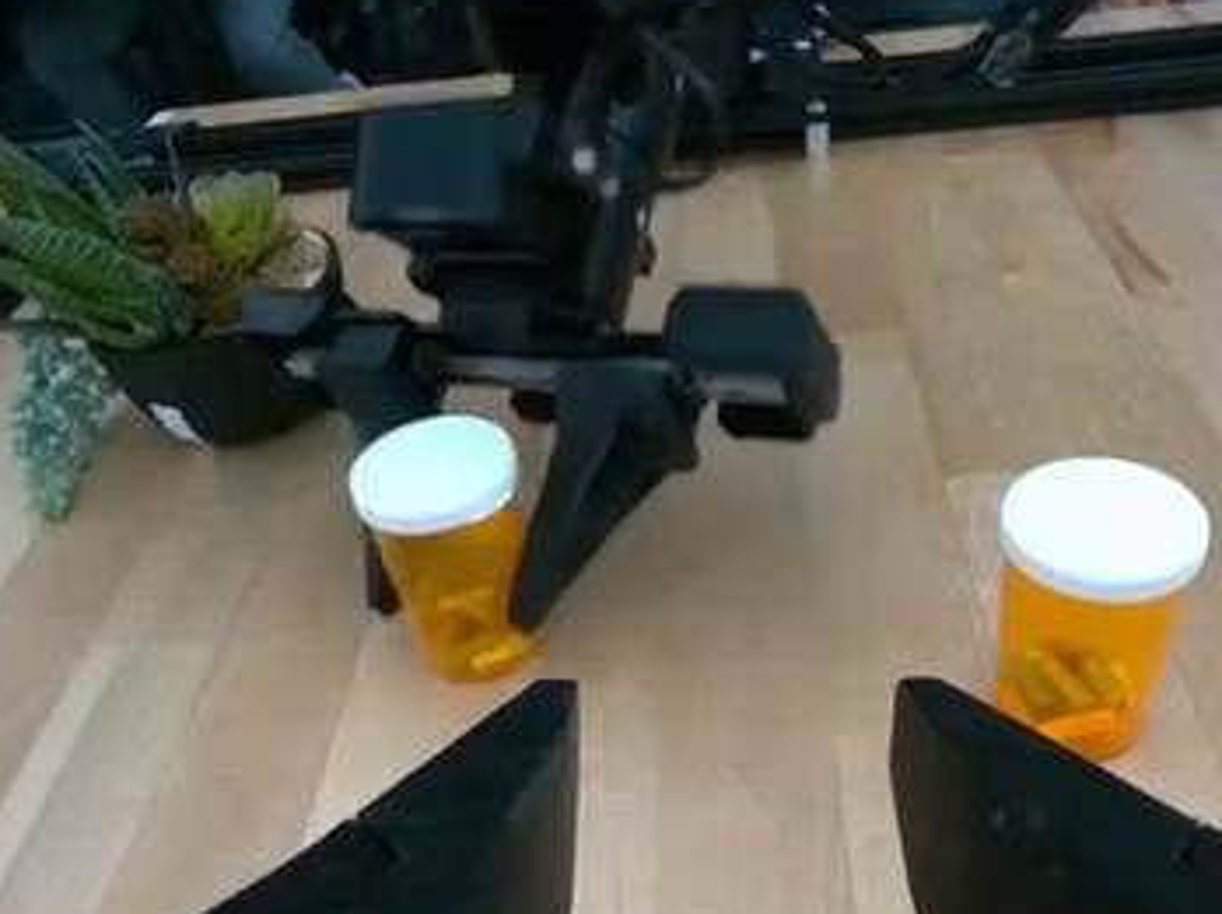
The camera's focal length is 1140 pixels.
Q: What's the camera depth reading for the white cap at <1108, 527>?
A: Roughly 256 mm.
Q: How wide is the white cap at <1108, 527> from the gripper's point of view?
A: Roughly 44 mm.
